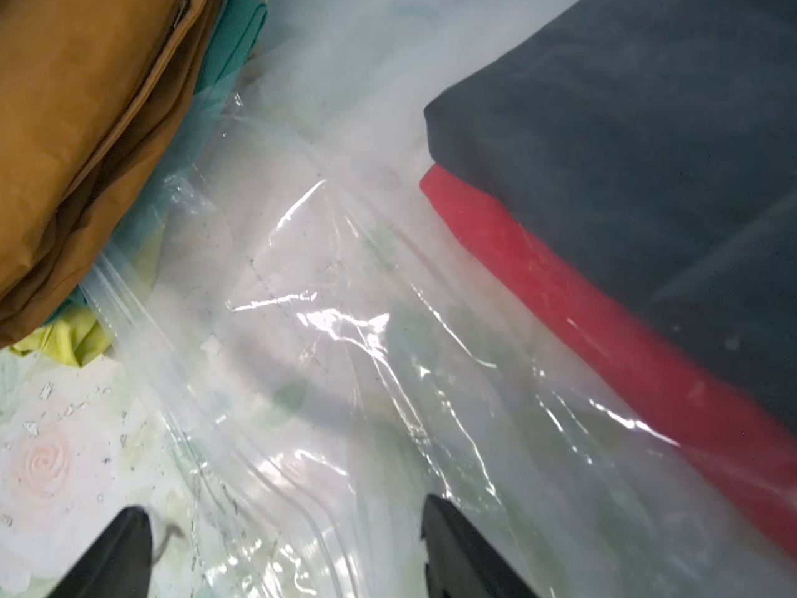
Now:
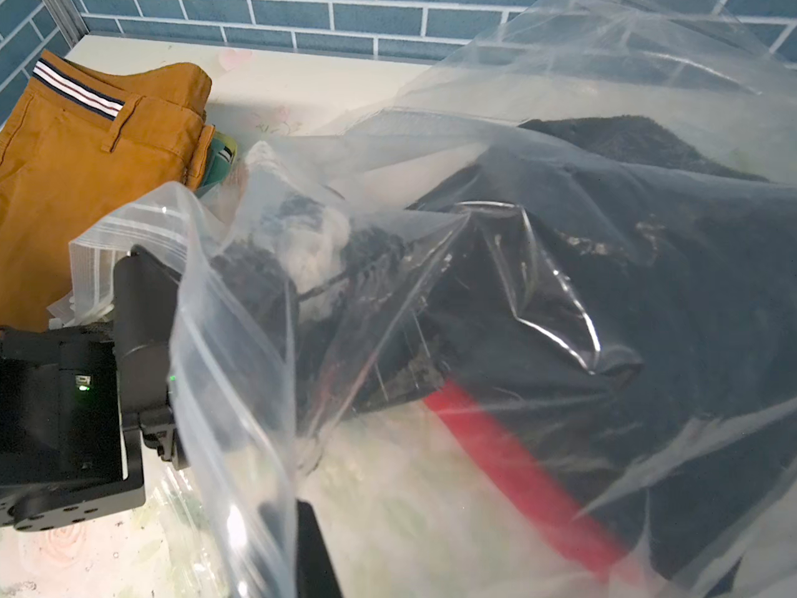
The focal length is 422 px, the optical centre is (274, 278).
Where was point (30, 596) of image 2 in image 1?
[5, 533]
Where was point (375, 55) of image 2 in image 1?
out of view
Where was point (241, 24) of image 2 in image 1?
out of view
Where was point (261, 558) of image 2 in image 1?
moved
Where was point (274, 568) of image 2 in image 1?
moved
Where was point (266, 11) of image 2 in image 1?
out of view
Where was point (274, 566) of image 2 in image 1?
moved
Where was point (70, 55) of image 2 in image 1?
out of view
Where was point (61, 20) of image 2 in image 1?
out of view
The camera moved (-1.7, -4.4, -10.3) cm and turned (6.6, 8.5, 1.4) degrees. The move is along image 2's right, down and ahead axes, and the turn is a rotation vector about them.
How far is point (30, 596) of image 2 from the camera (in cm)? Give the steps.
Match in image 1: (5, 533)
Lens distortion: small, but non-square pixels can throw off triangulation
Depth by eye ≈ 32.8 cm
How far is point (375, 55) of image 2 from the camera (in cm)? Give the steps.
Match in image 1: out of view, so can't triangulate
Depth by eye ≈ 60.5 cm
